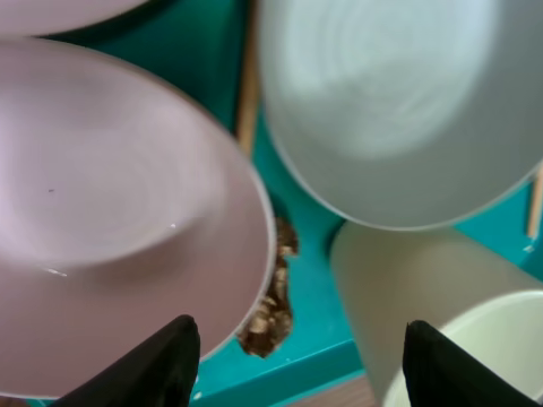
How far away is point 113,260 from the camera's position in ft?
0.537

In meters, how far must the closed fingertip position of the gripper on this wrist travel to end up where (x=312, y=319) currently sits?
0.120

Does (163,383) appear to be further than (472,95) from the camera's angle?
No

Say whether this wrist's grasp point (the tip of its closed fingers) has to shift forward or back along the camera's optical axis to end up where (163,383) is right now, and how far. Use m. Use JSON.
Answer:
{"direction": "back", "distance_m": 0.020}

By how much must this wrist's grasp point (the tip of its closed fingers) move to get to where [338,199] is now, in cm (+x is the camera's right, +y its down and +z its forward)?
(1.5, -3.5, 2.5)

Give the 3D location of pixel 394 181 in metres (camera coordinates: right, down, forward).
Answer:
(0.051, -0.009, 0.148)

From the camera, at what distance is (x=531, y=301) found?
0.351 ft

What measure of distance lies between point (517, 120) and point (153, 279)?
0.164 metres

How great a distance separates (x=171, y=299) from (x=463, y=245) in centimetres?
12.1

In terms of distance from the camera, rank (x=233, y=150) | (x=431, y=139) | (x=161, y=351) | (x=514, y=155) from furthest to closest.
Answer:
(x=431, y=139)
(x=514, y=155)
(x=233, y=150)
(x=161, y=351)

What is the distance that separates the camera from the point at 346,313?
15.9cm

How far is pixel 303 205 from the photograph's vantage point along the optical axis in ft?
0.567

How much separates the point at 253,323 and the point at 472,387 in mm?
120

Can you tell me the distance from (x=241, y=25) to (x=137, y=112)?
48mm

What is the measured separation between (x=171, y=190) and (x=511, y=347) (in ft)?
0.461

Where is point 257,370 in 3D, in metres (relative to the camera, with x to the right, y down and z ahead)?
(-0.008, 0.099, 0.220)

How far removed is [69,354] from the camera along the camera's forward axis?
14.5cm

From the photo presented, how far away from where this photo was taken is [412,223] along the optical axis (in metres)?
0.131

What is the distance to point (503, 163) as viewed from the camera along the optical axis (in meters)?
0.136

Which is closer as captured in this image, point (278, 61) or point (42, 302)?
point (278, 61)

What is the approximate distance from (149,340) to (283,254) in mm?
94

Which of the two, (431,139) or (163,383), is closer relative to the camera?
(163,383)

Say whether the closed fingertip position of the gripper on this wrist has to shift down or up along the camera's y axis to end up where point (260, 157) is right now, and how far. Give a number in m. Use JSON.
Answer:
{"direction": "up", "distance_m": 0.054}

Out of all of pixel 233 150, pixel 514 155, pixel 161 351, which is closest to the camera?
pixel 161 351

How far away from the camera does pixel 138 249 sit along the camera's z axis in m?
0.165

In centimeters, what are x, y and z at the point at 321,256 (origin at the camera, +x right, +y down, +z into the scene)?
(2.6, 2.7, 18.9)

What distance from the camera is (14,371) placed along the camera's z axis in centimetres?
13.5
